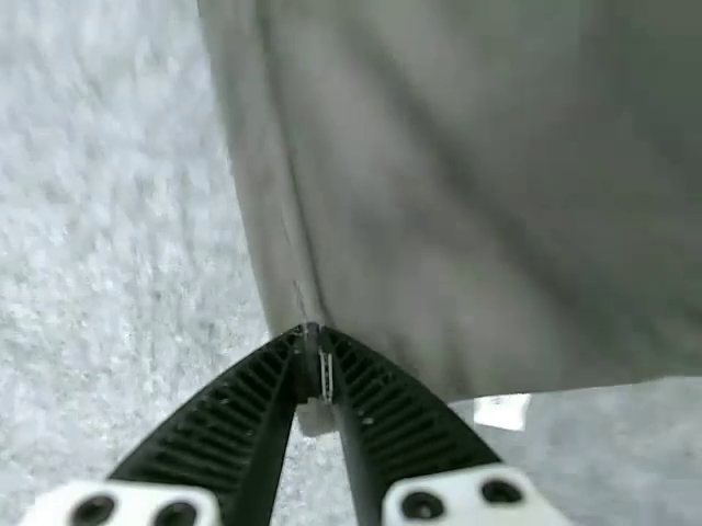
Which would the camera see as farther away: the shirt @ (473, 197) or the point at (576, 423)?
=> The point at (576, 423).
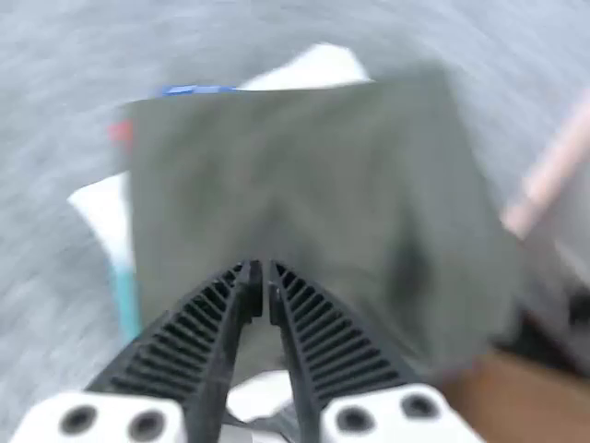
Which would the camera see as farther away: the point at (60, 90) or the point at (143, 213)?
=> The point at (60, 90).
